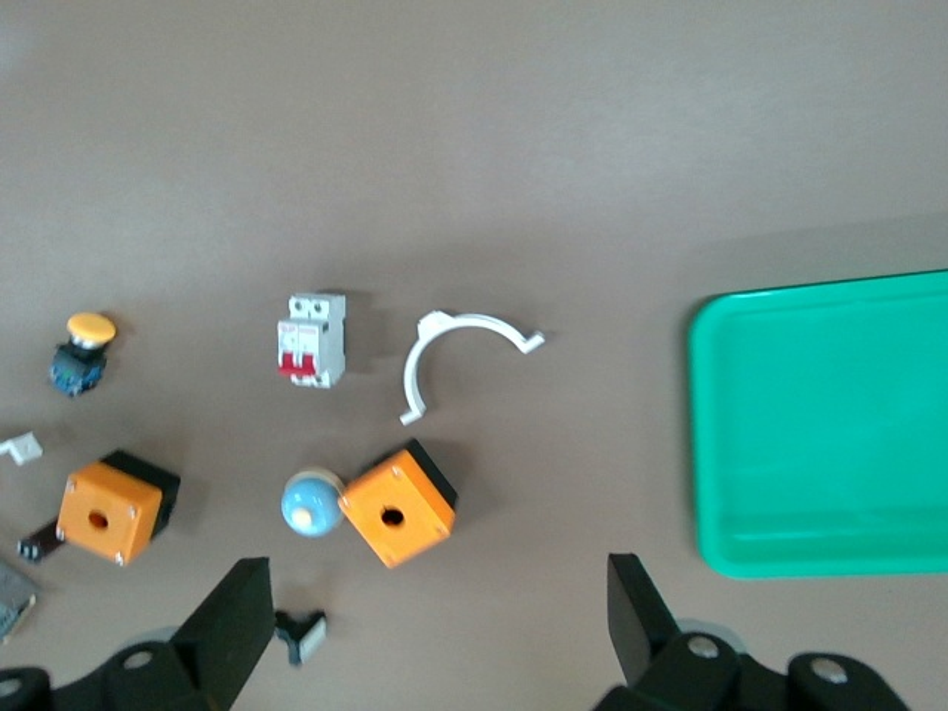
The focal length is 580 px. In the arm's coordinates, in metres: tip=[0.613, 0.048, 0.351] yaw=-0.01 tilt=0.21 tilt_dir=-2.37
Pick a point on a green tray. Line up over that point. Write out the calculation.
Green tray: at (821, 378)
Going straight down, the gripper lands at: (522, 319)
Offset right in the picture ≈ 0.257 m
Offset up in the picture ≈ -0.047 m
Picture right, in the arm's axes = (cos(yaw), sin(yaw)) = (cos(-0.01), sin(-0.01)) = (1.000, -0.010)
Picture up, in the arm's axes = (-sin(yaw), cos(yaw)) = (0.010, 1.000)
Move = offset right × picture right + offset up × picture up = 0.257 × (1.000, -0.010) + (-0.047) × (0.010, 1.000) = (0.257, -0.050) m
Goal = tip + move = (0.613, 0.048) + (0.257, -0.050) = (0.870, -0.002) m
Distance to move = √(0.257² + (-0.050)²) = 0.262 m
Lined up already (within 0.02 m)? 0.262 ≥ 0.02, so no
